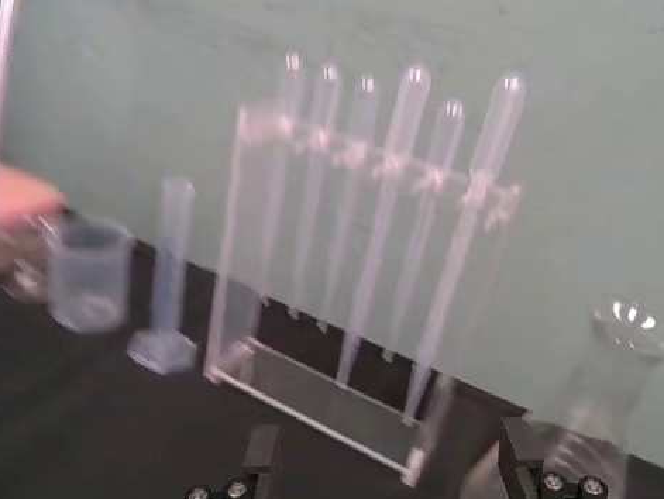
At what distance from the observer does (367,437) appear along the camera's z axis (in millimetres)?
360

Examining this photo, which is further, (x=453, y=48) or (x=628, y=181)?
(x=453, y=48)

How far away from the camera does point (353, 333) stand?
340mm

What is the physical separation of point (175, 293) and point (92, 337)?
0.260 ft

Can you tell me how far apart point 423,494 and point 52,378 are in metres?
0.246

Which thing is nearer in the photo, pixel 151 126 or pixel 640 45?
pixel 640 45

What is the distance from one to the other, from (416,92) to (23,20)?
0.860 metres

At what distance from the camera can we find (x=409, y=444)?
35.9 cm

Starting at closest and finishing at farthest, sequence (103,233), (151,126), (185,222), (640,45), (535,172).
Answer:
(185,222) < (103,233) < (640,45) < (535,172) < (151,126)

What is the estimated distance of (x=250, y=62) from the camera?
28.56 inches

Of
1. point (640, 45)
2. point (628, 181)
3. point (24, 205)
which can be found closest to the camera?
point (24, 205)

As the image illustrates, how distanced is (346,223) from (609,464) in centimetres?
18.5

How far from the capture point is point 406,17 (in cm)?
61.7

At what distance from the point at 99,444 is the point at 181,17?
0.605 m

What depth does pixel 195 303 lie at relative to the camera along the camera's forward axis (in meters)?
0.466

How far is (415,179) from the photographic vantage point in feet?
0.950

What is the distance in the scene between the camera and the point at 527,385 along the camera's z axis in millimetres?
682

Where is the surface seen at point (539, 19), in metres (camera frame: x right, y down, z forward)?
(0.213, -0.237, 0.556)

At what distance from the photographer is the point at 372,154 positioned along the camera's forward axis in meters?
0.300

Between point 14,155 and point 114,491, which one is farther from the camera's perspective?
point 14,155

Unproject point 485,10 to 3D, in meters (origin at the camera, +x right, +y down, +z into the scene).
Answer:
(0.163, -0.253, 0.577)

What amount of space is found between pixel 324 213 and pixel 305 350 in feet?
0.953

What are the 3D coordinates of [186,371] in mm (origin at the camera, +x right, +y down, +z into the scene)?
(-101, 85, 393)
